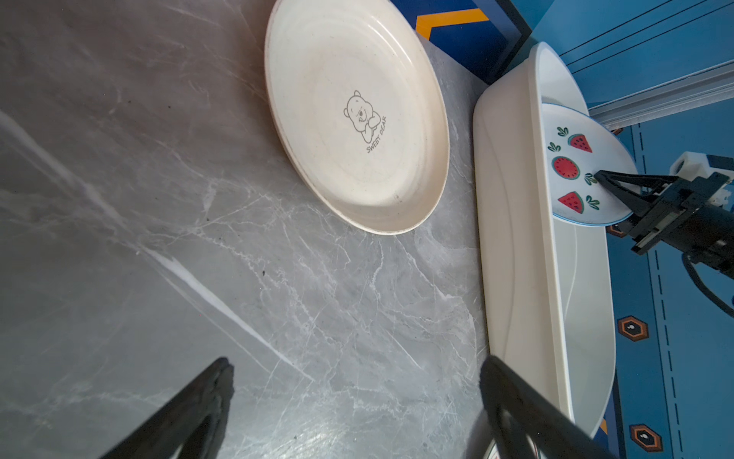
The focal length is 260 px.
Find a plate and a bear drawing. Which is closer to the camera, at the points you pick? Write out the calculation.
Plate: at (585, 150), depth ~ 39.2 cm
Bear drawing: at (365, 118), depth ~ 23.7 cm
Comparison: 23.7 < 39.2
Closer: bear drawing
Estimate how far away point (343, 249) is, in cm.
21.3
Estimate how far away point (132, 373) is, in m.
0.127
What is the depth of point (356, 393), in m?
0.209
